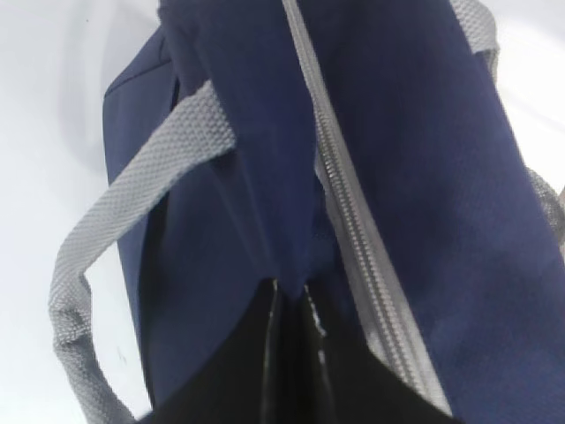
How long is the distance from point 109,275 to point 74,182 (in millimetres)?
67

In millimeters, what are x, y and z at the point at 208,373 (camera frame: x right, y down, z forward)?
(-13, 30, 75)

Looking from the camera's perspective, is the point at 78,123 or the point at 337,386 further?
the point at 78,123

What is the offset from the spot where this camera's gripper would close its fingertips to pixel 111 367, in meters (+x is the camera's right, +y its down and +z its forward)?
(-0.117, 0.079, 0.175)

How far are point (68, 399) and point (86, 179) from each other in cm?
14.6

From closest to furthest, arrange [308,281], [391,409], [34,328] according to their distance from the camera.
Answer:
1. [391,409]
2. [308,281]
3. [34,328]

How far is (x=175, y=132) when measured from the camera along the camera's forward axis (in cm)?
12.3

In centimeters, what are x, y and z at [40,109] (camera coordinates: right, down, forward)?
(-16.2, -5.9, 29.4)

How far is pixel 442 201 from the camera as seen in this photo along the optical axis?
13.1 cm

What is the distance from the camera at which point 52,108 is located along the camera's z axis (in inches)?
11.63

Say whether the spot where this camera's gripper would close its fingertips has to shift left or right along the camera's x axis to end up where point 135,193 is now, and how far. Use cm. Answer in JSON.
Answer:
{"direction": "left", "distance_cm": 4.7}

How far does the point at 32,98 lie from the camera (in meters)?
0.293

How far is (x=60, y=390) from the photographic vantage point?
0.288 m

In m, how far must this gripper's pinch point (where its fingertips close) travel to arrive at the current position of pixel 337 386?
0.048

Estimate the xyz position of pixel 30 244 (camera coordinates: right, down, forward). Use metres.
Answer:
(-0.167, 0.031, 0.290)

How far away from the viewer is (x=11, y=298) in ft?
0.939

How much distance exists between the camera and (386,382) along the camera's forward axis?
0.071 metres

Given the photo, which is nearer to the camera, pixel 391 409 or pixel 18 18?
pixel 391 409

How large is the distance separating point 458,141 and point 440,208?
0.068 feet

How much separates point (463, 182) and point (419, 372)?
5.6cm

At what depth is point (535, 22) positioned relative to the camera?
0.370m

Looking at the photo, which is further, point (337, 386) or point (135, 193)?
point (135, 193)

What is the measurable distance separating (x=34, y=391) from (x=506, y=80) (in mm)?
418

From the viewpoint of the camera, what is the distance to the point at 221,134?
12.1cm

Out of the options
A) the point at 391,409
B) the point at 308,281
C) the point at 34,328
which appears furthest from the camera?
the point at 34,328

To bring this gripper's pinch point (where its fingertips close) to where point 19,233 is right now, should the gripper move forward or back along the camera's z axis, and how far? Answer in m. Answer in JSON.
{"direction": "forward", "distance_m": 0.169}

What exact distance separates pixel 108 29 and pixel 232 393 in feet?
0.973
